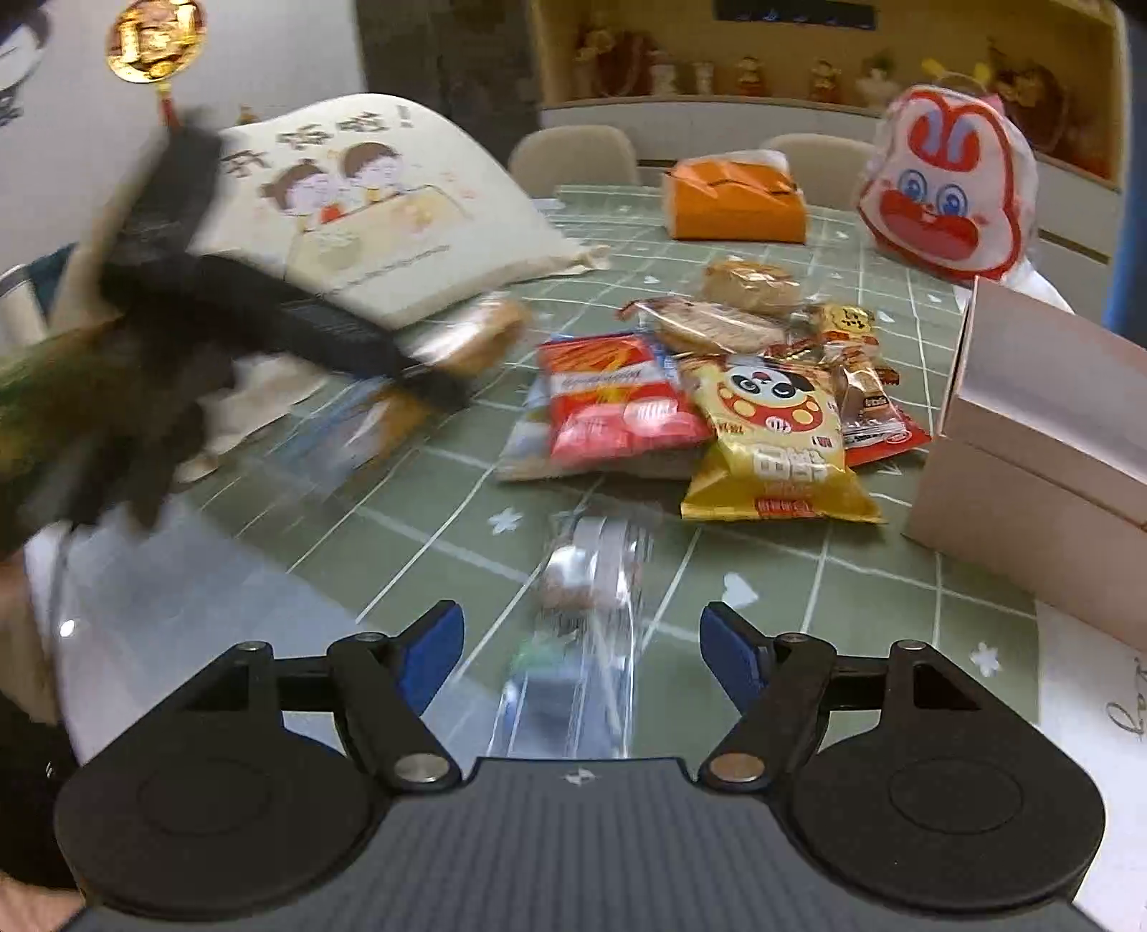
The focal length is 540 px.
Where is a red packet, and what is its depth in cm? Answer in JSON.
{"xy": [619, 402], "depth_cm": 22.4}
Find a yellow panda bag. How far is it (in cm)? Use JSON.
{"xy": [774, 461], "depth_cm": 19.2}
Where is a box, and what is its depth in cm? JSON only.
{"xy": [1033, 483], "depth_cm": 13.7}
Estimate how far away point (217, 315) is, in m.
0.149
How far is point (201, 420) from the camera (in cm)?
17.9
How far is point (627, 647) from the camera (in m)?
0.165
